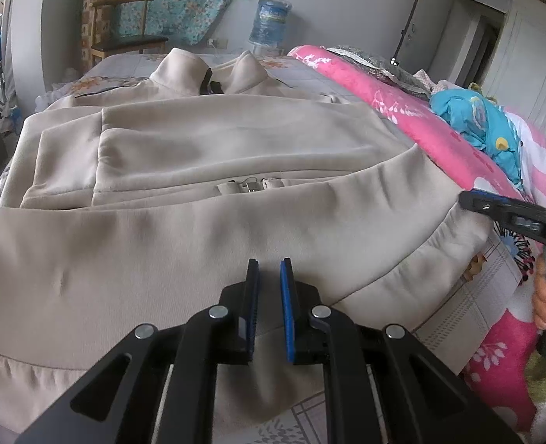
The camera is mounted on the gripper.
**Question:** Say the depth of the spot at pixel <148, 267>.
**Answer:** 4.4 in.

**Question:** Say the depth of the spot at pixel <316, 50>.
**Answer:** 26.7 in.

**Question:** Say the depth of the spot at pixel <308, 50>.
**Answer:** 27.1 in.

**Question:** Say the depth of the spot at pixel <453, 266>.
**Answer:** 6.1 in.

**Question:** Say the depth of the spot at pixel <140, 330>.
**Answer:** 2.6 in.

